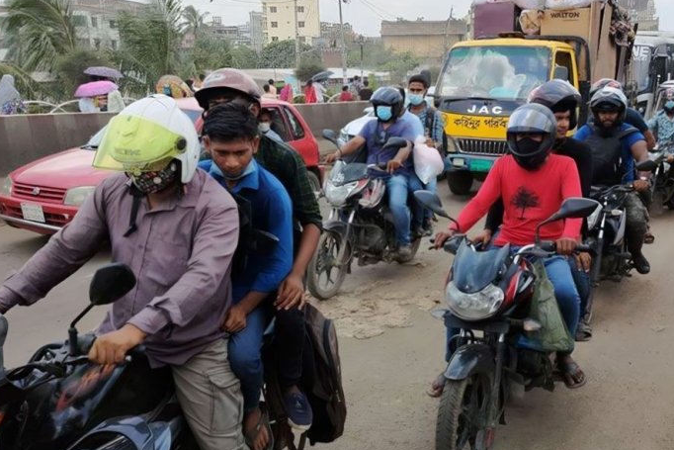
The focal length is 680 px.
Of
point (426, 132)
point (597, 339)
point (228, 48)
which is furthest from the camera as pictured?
point (228, 48)

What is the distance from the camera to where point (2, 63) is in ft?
55.2

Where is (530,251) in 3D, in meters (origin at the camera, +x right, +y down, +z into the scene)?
(0.91, 0.13, 3.22)

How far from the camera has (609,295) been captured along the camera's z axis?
19.9 ft

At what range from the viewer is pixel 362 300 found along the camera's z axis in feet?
19.1

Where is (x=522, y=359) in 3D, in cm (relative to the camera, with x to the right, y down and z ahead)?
(93, 68, 342)

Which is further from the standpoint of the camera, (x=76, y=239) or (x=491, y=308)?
(x=491, y=308)

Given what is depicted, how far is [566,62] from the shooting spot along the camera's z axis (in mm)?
10743

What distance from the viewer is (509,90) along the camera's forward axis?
10.2 meters

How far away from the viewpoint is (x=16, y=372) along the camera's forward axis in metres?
1.80

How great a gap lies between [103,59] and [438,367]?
14314mm

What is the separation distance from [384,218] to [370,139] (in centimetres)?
77

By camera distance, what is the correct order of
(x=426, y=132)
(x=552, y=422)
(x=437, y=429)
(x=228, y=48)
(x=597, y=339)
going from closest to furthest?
(x=437, y=429) → (x=552, y=422) → (x=597, y=339) → (x=426, y=132) → (x=228, y=48)

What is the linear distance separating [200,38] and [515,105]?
706 inches

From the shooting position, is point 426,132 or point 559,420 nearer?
point 559,420

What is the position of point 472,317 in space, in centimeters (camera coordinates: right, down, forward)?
(61, 42, 304)

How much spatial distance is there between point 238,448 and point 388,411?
65.2 inches

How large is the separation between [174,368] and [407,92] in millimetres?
7816

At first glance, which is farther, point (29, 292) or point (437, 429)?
point (437, 429)

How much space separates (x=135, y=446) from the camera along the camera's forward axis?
185 centimetres

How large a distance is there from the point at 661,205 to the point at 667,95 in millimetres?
1680

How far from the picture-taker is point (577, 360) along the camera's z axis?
4.58 meters

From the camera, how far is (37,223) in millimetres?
6859
